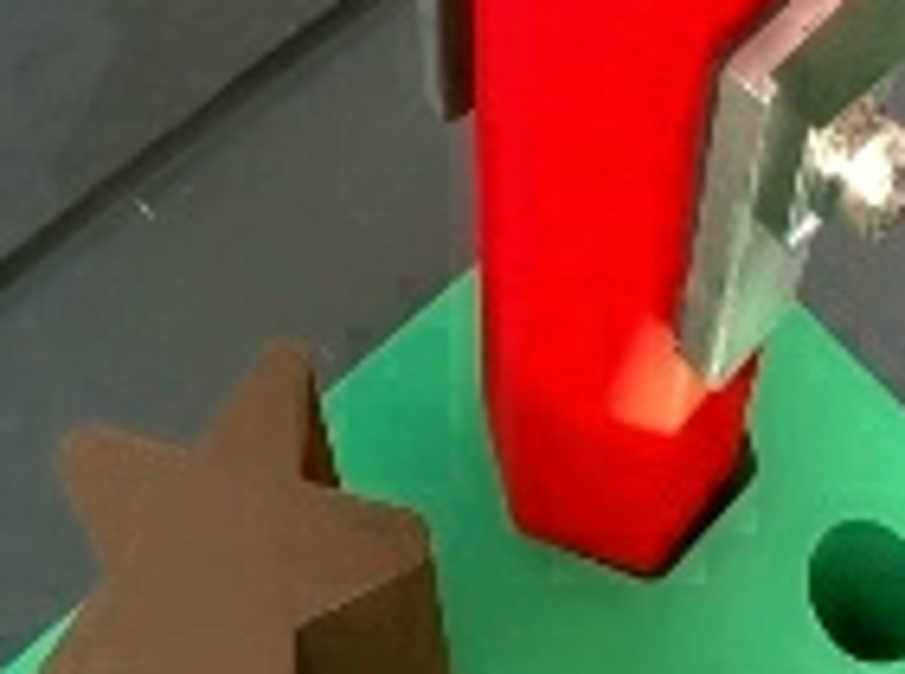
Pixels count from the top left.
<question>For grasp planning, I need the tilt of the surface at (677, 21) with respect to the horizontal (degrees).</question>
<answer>approx. 82 degrees</answer>
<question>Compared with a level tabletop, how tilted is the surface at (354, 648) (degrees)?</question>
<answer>approx. 90 degrees</answer>
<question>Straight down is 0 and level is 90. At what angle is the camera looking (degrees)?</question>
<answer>approx. 40 degrees</answer>
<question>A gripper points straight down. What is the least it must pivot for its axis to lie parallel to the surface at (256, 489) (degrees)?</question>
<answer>approx. 88 degrees</answer>
